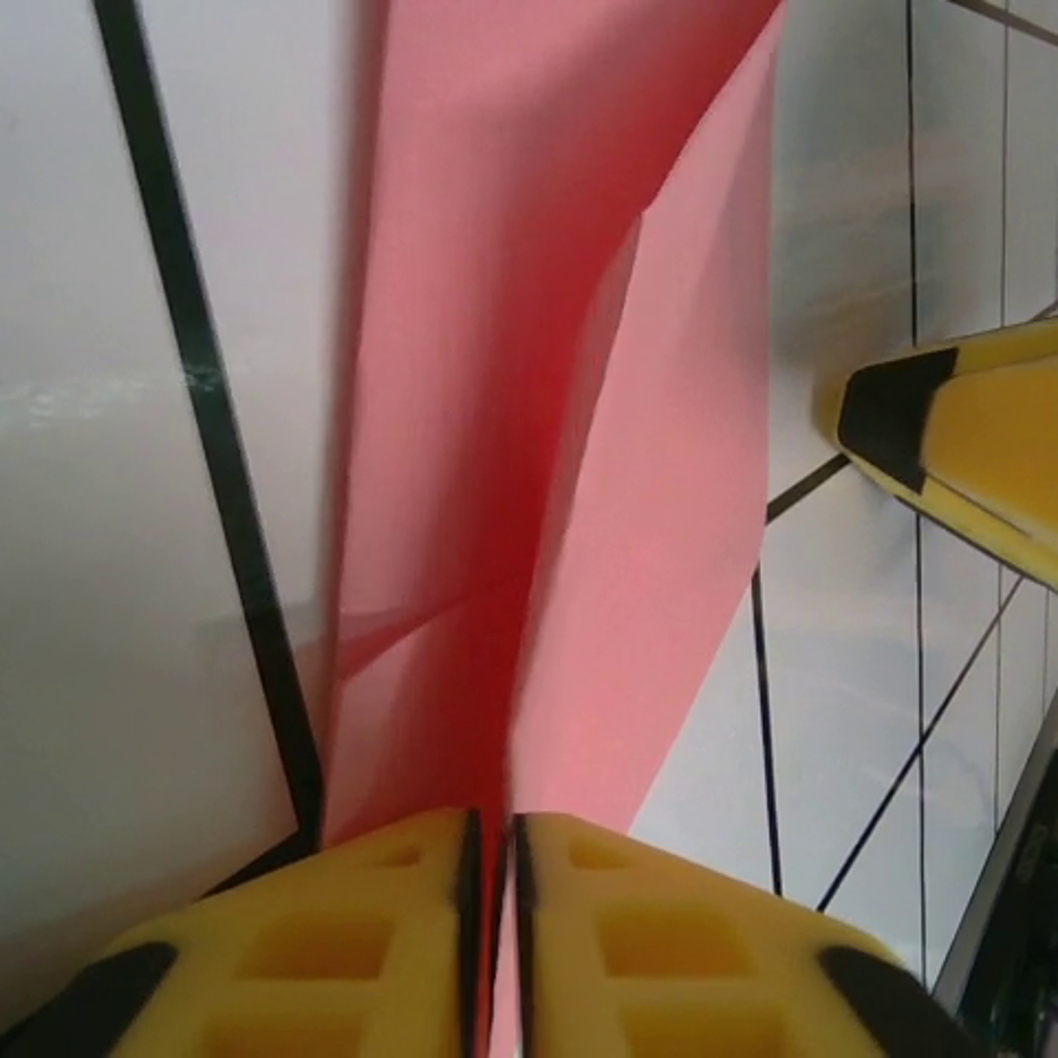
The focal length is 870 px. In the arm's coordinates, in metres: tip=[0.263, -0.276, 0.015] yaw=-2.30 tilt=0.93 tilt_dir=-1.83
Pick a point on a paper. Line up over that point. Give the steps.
Paper: pixel (532, 441)
Where the gripper would land: (496, 851)
Error right in the image ≈ 0.013 m
Error up in the image ≈ 0.044 m
Image right, in the arm's axes = (cos(yaw), sin(yaw)) = (cos(-2.30), sin(-2.30)) = (-0.666, -0.746)
Image up, in the arm's axes = (-sin(yaw), cos(yaw)) = (0.746, -0.666)
Move = error right * image right + error up * image up = 0.013 * (-0.666, -0.746) + 0.044 * (0.746, -0.666) = (0.024, -0.039) m
New position = tip + move = (0.263, -0.276) + (0.024, -0.039) = (0.287, -0.315) m
Length of the move = sqrt(0.024^2 + (-0.039)^2) = 0.046 m
Lined up before the move (within 0.02 m)? 0.046 >= 0.02, so no
